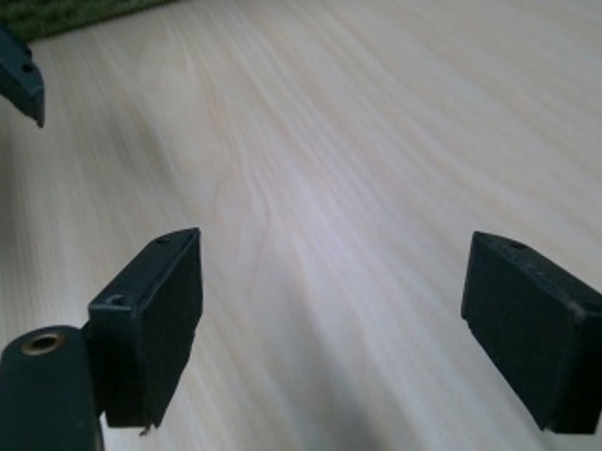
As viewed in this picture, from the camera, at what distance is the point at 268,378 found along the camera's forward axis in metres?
0.144

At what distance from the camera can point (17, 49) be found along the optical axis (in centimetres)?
13.1

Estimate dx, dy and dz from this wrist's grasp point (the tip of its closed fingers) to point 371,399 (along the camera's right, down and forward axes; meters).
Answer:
(0.017, 0.053, 0.027)

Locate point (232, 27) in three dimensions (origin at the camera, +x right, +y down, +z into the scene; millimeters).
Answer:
(-47, -136, 278)

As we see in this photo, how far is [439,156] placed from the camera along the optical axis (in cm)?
20.3

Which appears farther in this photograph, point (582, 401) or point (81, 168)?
point (81, 168)

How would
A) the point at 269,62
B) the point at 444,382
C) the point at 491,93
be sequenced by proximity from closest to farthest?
1. the point at 444,382
2. the point at 491,93
3. the point at 269,62

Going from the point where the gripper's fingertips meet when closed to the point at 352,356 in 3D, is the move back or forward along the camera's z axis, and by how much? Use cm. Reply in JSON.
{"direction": "forward", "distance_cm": 3.6}

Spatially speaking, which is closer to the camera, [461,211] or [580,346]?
[580,346]

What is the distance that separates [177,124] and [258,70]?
63mm

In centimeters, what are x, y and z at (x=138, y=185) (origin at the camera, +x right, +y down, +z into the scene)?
(-7.9, -2.0, 19.7)

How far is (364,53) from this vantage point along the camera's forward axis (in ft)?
0.837

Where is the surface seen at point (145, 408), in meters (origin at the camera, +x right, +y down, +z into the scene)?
(-0.025, 0.030, 0.066)

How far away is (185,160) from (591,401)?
0.184m

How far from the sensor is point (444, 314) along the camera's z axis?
157 mm

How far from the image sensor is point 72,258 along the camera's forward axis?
0.568 feet

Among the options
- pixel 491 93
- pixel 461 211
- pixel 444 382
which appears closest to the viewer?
pixel 444 382

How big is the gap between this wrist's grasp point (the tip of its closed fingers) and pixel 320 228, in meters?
0.067

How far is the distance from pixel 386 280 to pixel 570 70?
7.26 inches

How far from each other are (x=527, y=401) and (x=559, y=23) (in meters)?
0.284

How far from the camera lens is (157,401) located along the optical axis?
0.069m

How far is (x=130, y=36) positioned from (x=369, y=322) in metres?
0.249

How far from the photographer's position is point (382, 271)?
0.167 metres

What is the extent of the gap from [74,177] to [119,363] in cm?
16.6

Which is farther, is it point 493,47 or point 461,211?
point 493,47

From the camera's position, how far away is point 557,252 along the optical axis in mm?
171

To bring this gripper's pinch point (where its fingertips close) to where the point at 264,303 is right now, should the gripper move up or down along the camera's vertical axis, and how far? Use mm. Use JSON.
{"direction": "down", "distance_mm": 24}
